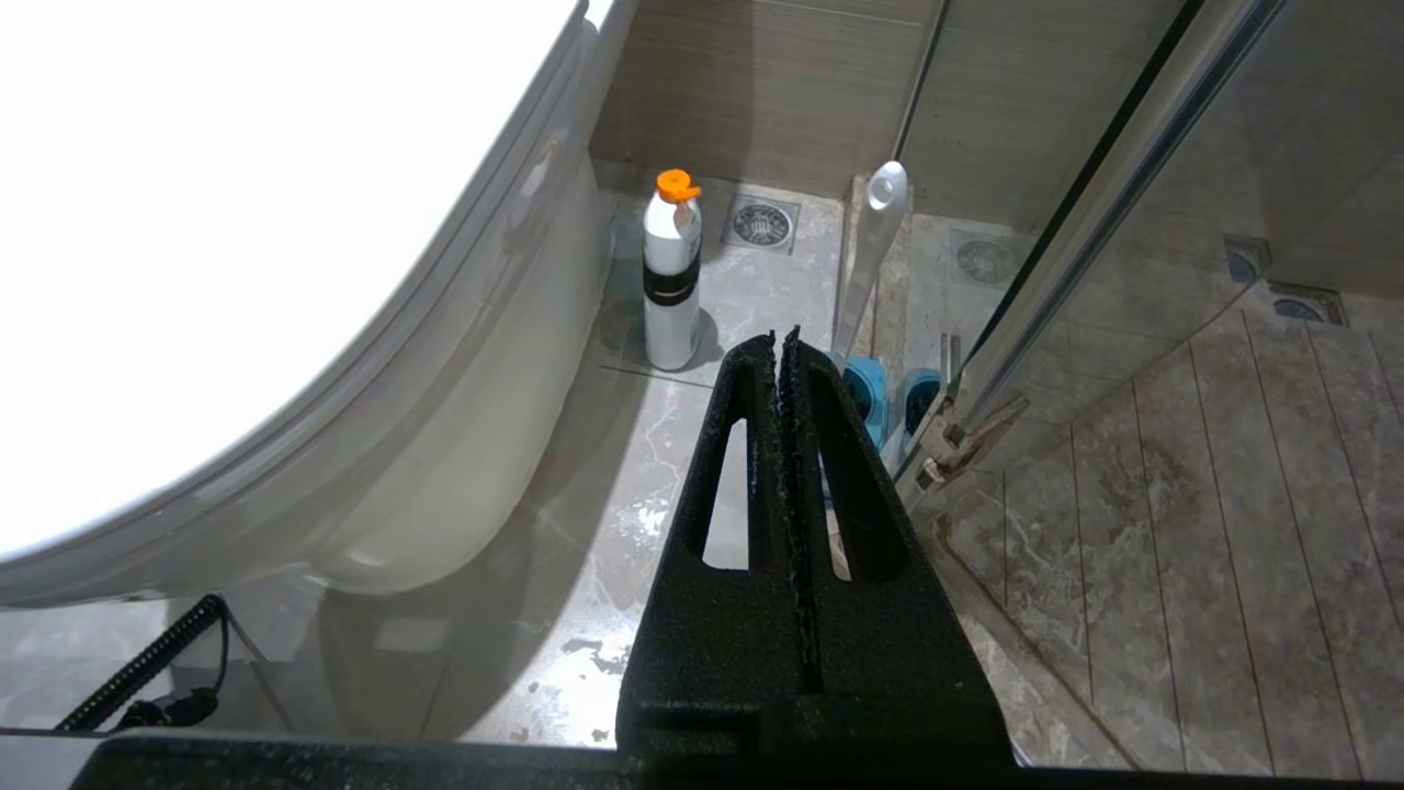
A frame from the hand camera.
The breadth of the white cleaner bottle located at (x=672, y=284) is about 5cm.
